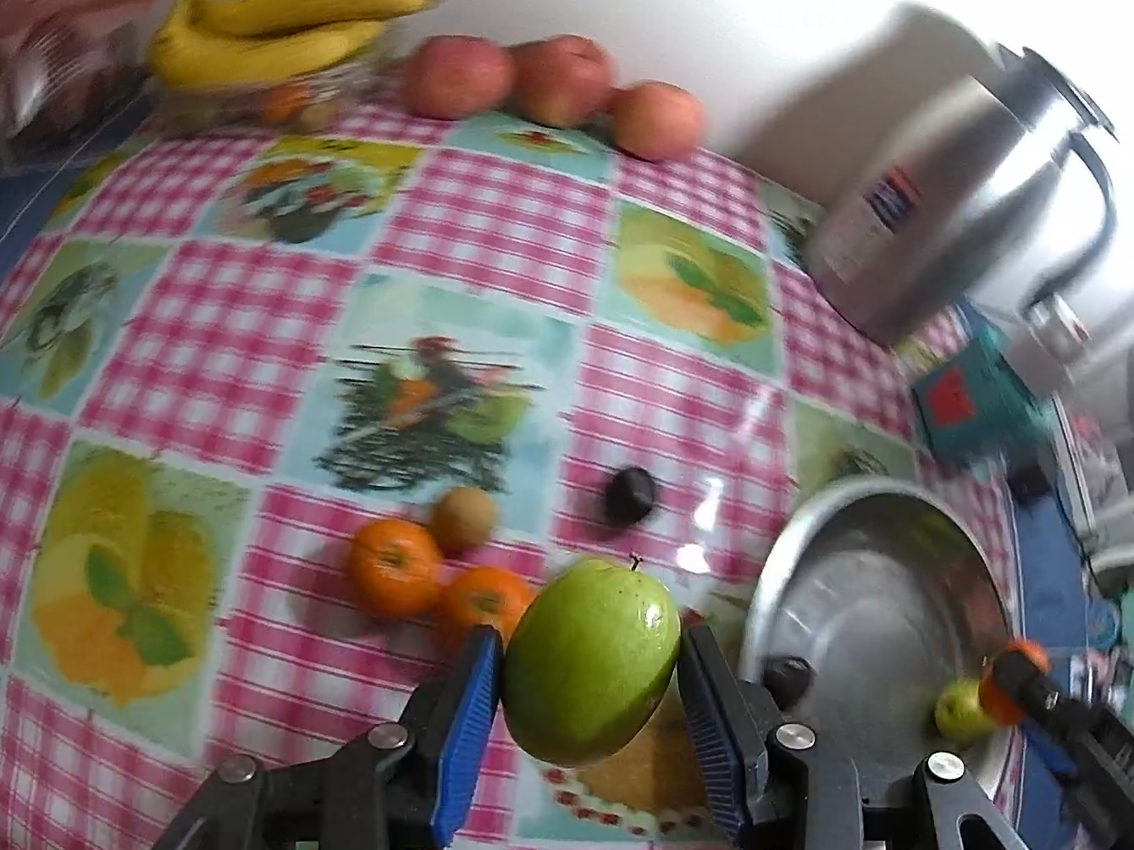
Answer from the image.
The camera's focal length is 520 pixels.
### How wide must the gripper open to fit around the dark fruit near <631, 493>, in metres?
roughly 0.024 m

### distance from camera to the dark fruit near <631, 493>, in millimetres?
roughly 212 mm

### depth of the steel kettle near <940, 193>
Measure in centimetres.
roughly 23.1 cm

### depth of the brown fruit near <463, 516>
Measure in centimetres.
roughly 18.8 cm

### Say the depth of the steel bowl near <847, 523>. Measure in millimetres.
roughly 248 mm

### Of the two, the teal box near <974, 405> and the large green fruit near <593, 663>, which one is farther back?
the teal box

